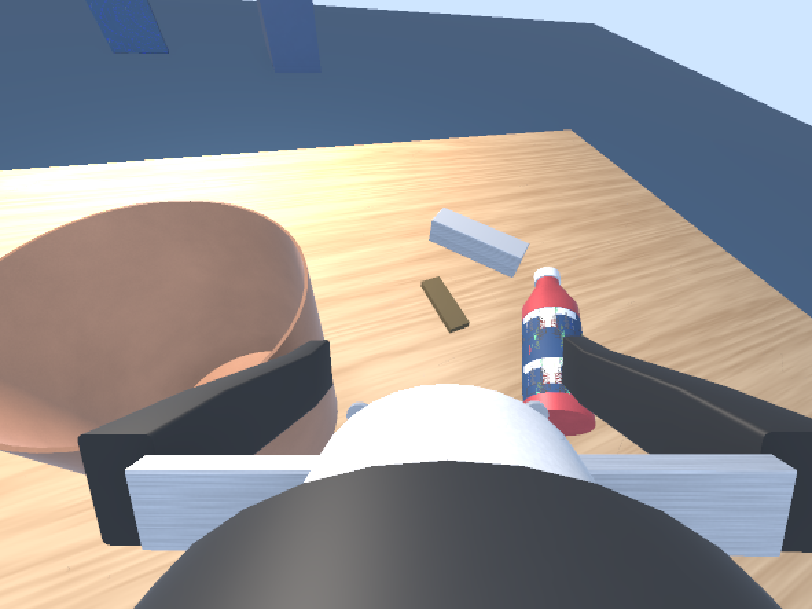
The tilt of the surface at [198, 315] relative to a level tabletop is 89 degrees.
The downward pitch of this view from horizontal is 52 degrees.
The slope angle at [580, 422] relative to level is 90 degrees.
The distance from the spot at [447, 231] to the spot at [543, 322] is 18 cm.
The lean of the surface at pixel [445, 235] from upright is 0 degrees.
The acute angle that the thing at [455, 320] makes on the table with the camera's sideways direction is 66 degrees.
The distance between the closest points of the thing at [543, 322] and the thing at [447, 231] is 2 cm.
